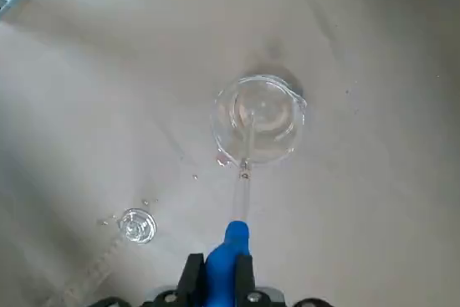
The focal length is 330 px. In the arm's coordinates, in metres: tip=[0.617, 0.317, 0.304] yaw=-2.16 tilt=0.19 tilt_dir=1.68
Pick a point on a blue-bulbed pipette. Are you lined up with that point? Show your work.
Blue-bulbed pipette: at (220, 281)
Where the gripper would land: (221, 269)
Error right in the picture ≈ 0.003 m
Error up in the picture ≈ 0.004 m
Picture right, in the arm's axes = (cos(yaw), sin(yaw)) = (cos(-2.16), sin(-2.16)) = (-0.556, -0.831)
Picture up, in the arm's axes = (-sin(yaw), cos(yaw)) = (0.831, -0.556)
Move = error right · picture right + error up · picture up = 0.003 · (-0.556, -0.831) + 0.004 · (0.831, -0.556) = (0.002, -0.005) m
Target = tip + move = (0.617, 0.317) + (0.002, -0.005) = (0.619, 0.312) m
Distance to move = √(0.002² + (-0.005)²) = 0.005 m
Lined up (within 0.02 m)? 0.005 < 0.02, so yes
